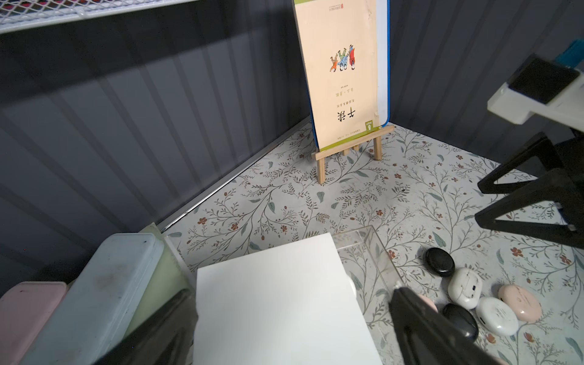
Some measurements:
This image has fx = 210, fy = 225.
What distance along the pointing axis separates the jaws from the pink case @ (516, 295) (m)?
Roughly 0.149 meters.
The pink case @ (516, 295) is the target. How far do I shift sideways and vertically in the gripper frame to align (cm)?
It's 35.3 centimeters to the right and 20.7 centimeters down.
